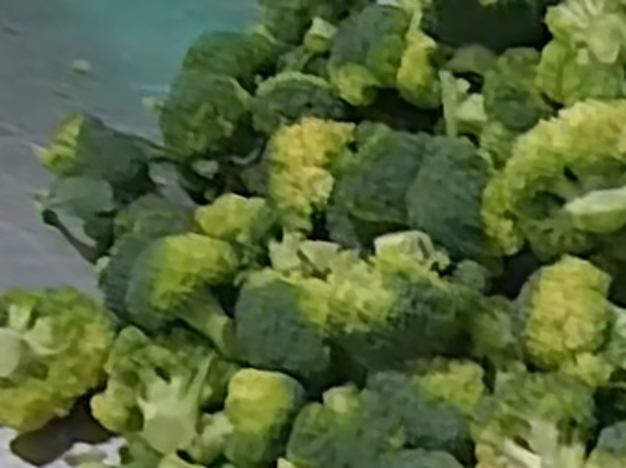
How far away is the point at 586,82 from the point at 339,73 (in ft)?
0.467

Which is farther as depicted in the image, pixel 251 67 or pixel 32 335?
pixel 251 67

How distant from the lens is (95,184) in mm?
601

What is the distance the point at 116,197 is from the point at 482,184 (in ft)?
0.688

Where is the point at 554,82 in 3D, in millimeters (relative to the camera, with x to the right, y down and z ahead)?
(115, -72, 556)

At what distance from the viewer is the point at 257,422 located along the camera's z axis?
49.9 centimetres

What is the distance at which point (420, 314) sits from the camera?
479 mm

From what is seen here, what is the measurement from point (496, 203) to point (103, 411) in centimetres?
20.3

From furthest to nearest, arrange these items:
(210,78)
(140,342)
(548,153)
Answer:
(210,78) > (140,342) > (548,153)

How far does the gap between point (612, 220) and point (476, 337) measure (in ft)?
0.266

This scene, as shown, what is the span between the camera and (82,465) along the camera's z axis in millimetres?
556

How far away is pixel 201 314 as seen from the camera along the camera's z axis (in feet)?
1.740

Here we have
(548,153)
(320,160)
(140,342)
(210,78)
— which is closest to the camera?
(548,153)

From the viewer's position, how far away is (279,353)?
52.2 cm

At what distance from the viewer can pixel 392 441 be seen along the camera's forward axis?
1.601 feet

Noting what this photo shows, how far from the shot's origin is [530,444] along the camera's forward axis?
478 mm

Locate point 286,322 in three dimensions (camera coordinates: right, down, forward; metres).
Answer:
(-0.012, 0.039, 0.520)

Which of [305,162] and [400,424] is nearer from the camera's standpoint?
[400,424]

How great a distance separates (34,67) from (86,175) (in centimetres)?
21.0

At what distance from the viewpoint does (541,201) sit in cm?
50.8

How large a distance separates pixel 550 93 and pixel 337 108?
142mm

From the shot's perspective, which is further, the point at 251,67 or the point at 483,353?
the point at 251,67

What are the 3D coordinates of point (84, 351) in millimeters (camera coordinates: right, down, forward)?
(-105, 54, 540)
